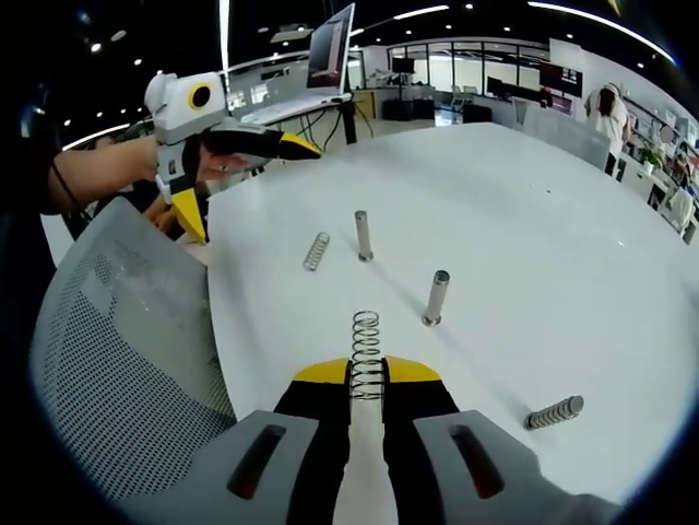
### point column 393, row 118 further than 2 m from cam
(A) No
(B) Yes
(B) Yes

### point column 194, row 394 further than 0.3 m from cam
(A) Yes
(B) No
(B) No

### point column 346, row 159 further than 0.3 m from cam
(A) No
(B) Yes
(B) Yes

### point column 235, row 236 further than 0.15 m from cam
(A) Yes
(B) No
(A) Yes

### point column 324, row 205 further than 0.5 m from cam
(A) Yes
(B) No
(B) No

